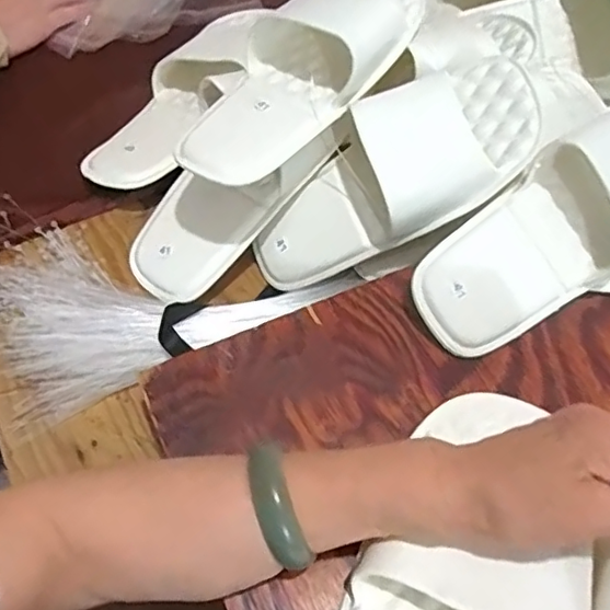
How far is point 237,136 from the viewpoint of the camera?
44.6 centimetres

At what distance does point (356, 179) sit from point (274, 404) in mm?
189

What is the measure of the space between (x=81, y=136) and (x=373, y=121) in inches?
10.97

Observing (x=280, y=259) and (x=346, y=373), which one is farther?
(x=280, y=259)

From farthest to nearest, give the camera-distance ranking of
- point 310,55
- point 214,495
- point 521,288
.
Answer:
point 310,55 > point 521,288 > point 214,495

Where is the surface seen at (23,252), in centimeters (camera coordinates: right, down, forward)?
(-22.7, -4.2, 49.8)

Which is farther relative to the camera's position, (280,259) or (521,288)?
(280,259)

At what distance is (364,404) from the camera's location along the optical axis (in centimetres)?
41.3

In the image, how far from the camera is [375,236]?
47.7cm

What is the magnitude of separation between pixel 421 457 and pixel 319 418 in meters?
0.102

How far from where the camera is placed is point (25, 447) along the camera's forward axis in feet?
1.421

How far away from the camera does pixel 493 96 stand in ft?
1.479

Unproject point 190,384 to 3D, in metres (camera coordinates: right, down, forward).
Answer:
(-0.076, 0.053, 0.411)

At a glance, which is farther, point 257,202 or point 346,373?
point 257,202

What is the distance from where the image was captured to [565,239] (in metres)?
0.452

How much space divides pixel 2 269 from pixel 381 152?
307 millimetres

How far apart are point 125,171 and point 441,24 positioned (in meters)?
0.283

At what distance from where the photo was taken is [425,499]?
0.982 ft

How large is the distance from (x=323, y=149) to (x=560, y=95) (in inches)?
8.05

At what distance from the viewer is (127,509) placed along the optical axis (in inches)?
12.17

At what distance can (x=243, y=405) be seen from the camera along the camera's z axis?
0.408 metres

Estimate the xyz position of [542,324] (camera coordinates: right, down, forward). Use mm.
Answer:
(165, 14, 446)

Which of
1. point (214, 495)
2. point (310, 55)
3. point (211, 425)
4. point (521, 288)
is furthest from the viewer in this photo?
point (310, 55)
